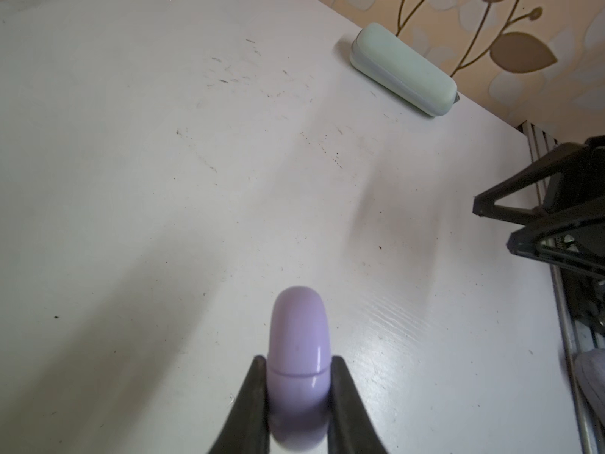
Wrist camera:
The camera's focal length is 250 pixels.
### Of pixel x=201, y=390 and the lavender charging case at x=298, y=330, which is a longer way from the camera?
I think pixel x=201, y=390.

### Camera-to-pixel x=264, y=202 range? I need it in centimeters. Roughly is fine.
Pixel x=264, y=202 sits about 25 centimeters away.

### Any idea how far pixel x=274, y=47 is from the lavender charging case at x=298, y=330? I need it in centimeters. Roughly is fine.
Looks like 40 centimeters.

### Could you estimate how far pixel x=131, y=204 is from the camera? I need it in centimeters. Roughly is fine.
Looks like 21 centimeters.

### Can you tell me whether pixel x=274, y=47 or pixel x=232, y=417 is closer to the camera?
pixel x=232, y=417

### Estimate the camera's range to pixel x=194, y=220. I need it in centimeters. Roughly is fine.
22 centimeters, roughly.

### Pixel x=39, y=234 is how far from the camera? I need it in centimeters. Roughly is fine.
Roughly 18 centimeters from the viewpoint.

